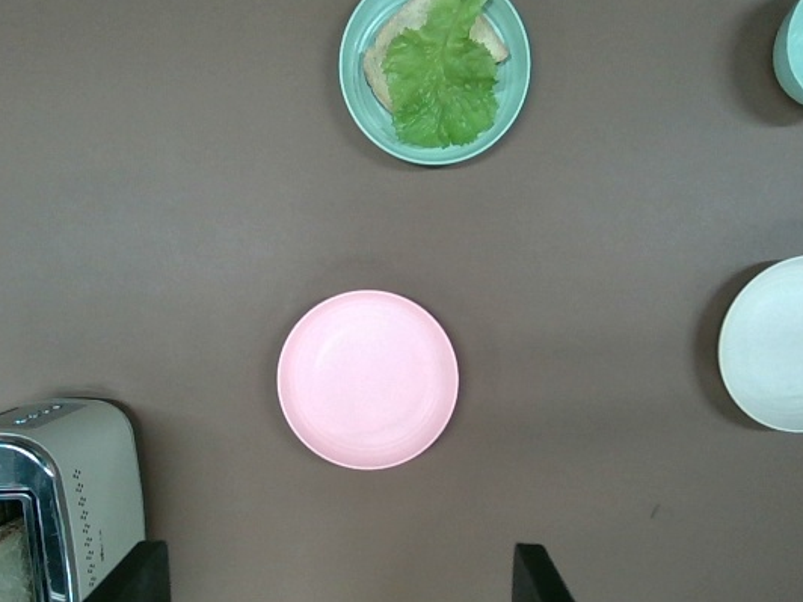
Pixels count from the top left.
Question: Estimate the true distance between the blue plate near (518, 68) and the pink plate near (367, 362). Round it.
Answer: 35 cm

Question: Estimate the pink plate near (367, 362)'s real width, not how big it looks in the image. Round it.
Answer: 20 cm

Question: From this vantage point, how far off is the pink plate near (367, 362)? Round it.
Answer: 66 cm

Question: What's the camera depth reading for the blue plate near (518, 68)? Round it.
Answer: 61 cm

